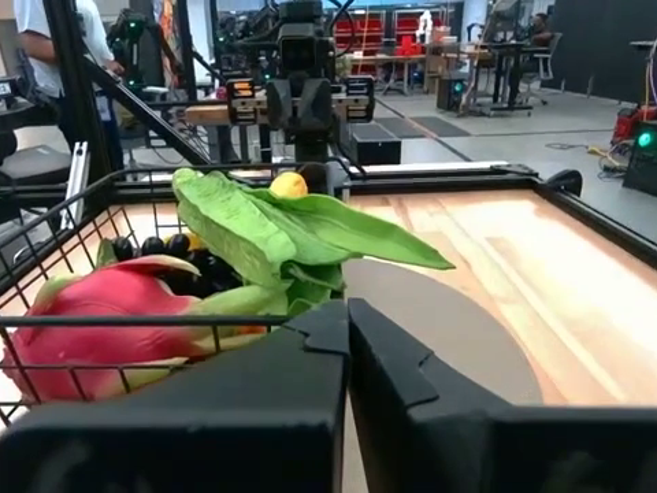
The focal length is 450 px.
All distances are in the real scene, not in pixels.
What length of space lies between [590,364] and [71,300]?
1.186ft

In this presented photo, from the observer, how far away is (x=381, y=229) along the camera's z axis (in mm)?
242

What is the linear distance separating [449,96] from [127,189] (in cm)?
497.5

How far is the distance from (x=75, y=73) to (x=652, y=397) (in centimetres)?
80.0

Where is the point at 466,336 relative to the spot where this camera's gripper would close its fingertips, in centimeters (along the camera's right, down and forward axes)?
(10.8, 5.5, 26.2)

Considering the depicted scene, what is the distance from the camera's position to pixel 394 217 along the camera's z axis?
657mm

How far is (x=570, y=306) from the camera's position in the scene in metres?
0.427

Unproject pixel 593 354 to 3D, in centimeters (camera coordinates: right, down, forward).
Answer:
(20.9, 8.5, 35.9)

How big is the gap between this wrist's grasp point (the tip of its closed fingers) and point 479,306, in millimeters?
349

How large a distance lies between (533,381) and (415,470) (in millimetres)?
300

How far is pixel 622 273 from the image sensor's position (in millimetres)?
489

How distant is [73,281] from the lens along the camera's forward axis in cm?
23.9

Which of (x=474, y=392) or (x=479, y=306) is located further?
(x=479, y=306)

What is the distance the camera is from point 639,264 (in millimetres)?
508

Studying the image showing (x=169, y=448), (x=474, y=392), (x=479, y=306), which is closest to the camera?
(x=169, y=448)

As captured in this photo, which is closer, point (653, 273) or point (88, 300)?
point (88, 300)

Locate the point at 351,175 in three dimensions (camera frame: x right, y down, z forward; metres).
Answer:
(0.038, -0.123, 0.775)

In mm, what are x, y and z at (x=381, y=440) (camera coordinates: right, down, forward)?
(9, 33, 75)

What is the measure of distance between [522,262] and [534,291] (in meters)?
0.071

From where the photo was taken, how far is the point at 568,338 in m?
0.376

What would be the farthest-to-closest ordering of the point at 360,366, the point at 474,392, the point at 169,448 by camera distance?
1. the point at 360,366
2. the point at 474,392
3. the point at 169,448

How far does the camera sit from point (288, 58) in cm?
57.4

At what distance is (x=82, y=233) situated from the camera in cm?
62.3

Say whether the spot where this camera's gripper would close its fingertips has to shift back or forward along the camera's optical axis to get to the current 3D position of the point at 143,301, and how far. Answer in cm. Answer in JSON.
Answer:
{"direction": "forward", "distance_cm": 13.1}

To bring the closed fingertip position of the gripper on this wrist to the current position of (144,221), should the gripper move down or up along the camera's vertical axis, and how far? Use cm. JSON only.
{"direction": "up", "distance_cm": 5.8}

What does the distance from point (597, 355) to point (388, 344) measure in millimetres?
347

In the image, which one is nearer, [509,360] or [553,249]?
[509,360]
